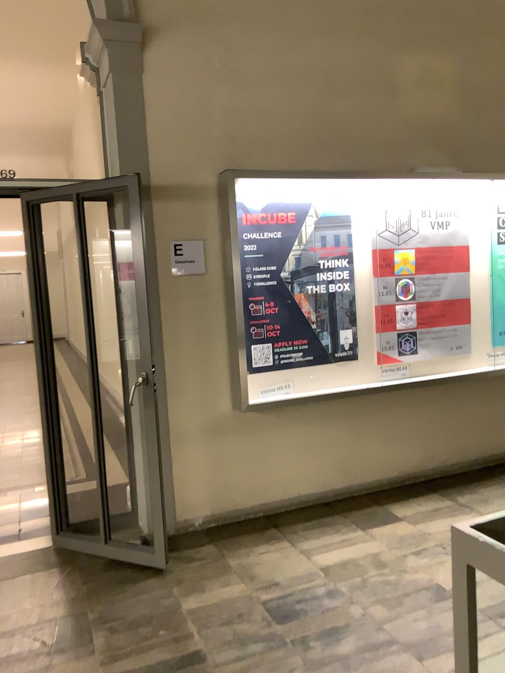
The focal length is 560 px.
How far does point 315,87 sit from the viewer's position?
12.1 ft

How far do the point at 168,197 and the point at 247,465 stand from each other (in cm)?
178

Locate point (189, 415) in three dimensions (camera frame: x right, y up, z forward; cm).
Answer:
(-39, -54, 351)

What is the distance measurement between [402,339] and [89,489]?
232cm

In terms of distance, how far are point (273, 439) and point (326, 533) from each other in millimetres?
679

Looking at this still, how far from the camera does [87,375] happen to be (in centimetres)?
335

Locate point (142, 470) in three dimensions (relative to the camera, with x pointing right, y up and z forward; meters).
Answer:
(-0.59, -0.76, 3.02)

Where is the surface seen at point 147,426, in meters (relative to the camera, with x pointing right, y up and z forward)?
(-0.55, -0.51, 2.97)

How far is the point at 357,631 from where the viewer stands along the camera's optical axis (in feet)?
7.95

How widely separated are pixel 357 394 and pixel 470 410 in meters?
1.02

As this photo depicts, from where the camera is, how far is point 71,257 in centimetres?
346

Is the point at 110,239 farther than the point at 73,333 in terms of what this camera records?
No

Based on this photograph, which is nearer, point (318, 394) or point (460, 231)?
point (318, 394)

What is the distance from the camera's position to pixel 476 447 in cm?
438

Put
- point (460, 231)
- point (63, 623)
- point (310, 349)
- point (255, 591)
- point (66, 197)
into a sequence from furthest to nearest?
point (460, 231) > point (310, 349) > point (66, 197) > point (255, 591) > point (63, 623)

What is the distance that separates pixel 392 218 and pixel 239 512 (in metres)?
2.25

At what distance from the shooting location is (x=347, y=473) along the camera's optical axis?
395 centimetres

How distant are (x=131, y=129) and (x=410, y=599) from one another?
2902 millimetres

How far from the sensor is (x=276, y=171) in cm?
364

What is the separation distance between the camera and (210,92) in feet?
11.3

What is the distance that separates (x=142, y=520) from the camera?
326 cm

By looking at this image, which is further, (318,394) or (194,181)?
(318,394)

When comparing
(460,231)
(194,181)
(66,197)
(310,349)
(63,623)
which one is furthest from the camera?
(460,231)
